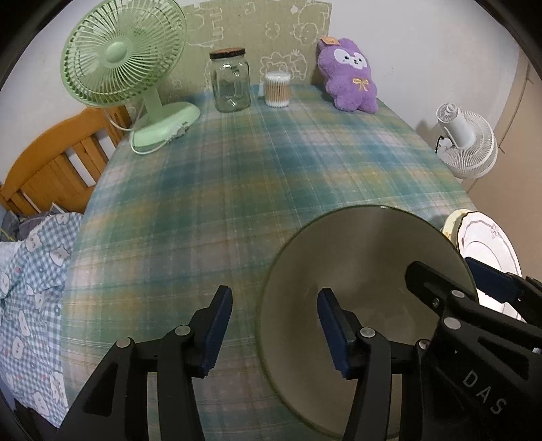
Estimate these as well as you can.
Operator: How far does the point at (x=434, y=120) lie from the point of view of this shot in centimetres?
Robot: 56.4
Operator: Given 70 cm, is the point at (x=354, y=71) nearer the camera than that? Write 1 for yes and 0 for no.
Robot: 1
Operator: From this vantage point, how far off is the point at (x=349, y=145) in centimetres?
Robot: 31.4
